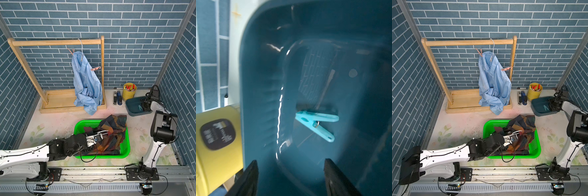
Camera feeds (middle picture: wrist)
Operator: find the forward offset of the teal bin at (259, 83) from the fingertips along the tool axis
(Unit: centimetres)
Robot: 7.5
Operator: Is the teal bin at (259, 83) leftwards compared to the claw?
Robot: Yes
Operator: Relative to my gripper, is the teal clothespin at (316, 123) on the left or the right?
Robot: right
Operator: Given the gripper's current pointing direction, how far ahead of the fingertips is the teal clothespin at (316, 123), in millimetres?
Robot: 58
